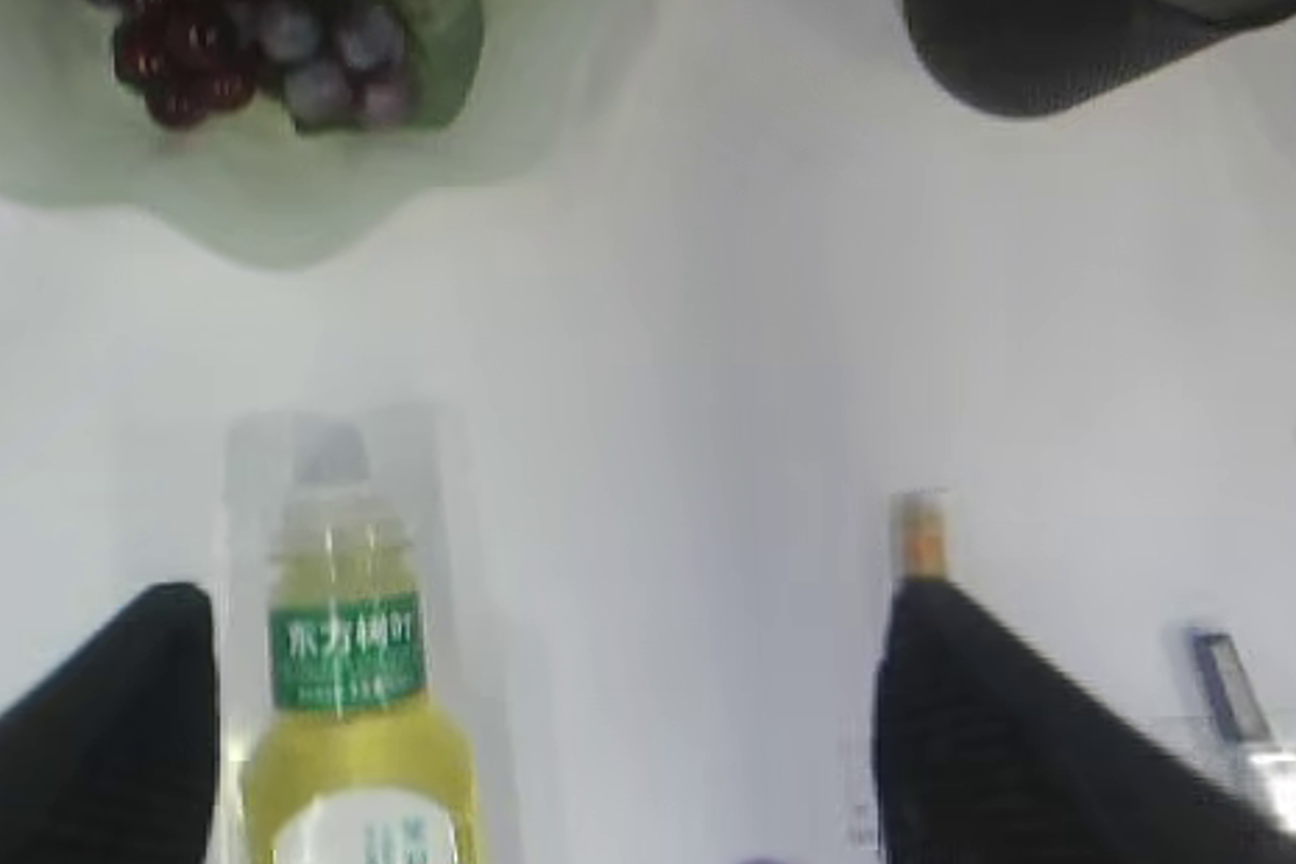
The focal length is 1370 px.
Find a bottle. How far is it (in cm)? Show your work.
Pixel: (360, 798)
Opposite edges: (266, 737), (452, 724)
Size in the image = sqrt((452 - 266)^2 + (737 - 724)^2) = 186 px
Actual size: about 4.9 cm
Distance from the camera = focal length * actual size / size in the image = 1370 * 4.9 / 186 = 36.1 cm
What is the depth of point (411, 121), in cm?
39.9
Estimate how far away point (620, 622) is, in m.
0.416
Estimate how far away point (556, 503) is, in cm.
41.6
